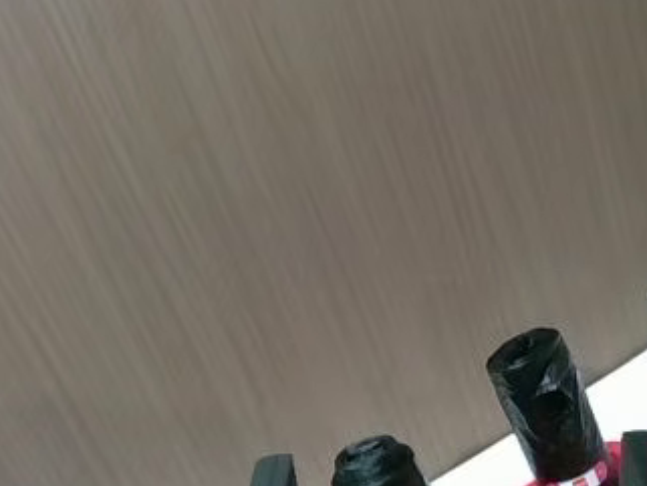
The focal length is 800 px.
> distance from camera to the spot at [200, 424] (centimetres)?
54.6cm
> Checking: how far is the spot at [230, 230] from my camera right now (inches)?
20.9in
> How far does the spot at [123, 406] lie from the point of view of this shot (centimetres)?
52.8cm
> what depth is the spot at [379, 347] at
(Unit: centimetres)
58.0cm
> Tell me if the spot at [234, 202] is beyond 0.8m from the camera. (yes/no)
no
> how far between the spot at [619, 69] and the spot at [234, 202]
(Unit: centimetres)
32.2cm
